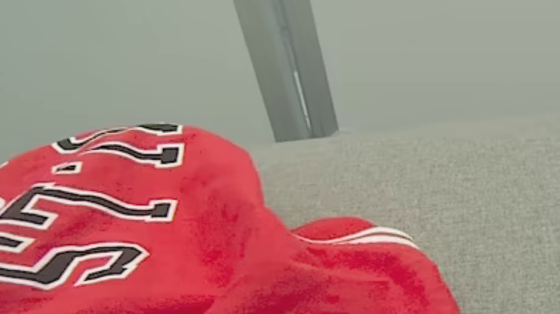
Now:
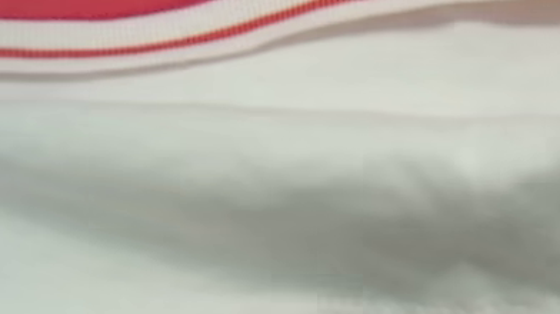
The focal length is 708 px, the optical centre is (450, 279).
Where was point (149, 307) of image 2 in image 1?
out of view
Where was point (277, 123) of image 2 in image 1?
out of view
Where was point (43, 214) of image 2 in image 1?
out of view
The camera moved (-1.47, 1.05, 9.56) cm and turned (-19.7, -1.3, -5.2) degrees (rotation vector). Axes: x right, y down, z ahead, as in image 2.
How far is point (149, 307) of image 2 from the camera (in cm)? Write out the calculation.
Match in image 1: out of view, so can't triangulate
Depth by eye ≈ 11.3 cm
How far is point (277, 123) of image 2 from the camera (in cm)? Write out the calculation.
Match in image 1: out of view, so can't triangulate
Depth by eye ≈ 10.1 cm
